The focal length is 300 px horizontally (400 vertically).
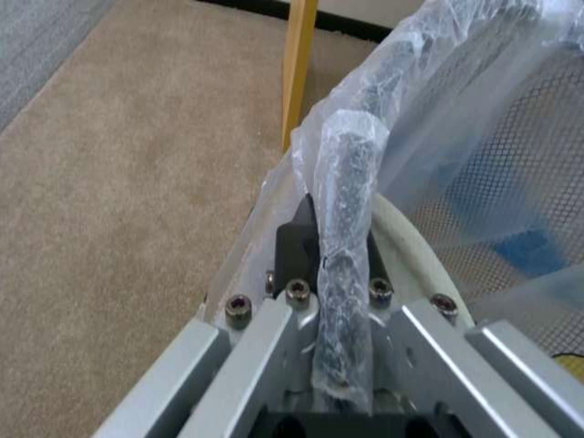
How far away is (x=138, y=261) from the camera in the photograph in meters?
0.475

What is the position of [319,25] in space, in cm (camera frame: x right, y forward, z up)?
(10.9, 112.9, 55.3)

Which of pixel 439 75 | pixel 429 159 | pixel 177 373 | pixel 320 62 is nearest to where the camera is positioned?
pixel 177 373

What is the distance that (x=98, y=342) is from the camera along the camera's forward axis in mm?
397

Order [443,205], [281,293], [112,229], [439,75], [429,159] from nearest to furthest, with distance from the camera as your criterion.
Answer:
[281,293] → [439,75] → [429,159] → [443,205] → [112,229]

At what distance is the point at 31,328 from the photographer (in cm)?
39.3

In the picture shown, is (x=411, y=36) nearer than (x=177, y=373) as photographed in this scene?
No

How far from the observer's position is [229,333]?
0.291ft

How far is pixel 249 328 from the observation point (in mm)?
80

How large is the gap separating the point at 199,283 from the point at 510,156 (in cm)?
42.0

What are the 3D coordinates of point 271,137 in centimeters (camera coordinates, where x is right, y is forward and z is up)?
(-4.6, 71.4, 14.8)

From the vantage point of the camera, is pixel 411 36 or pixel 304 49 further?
pixel 304 49

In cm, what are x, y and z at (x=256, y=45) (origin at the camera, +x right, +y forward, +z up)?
(-11.3, 97.6, 42.8)

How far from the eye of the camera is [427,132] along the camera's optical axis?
0.519ft

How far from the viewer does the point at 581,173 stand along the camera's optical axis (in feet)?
0.548

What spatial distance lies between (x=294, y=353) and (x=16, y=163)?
68.4 centimetres

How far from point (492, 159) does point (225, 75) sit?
30.66 inches

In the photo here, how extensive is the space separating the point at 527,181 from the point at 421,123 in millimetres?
91

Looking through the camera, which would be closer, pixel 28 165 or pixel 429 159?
pixel 429 159

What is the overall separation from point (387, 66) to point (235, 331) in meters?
0.090

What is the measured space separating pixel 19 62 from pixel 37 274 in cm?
52.1

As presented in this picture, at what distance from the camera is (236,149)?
669 mm

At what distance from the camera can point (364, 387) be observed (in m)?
0.086
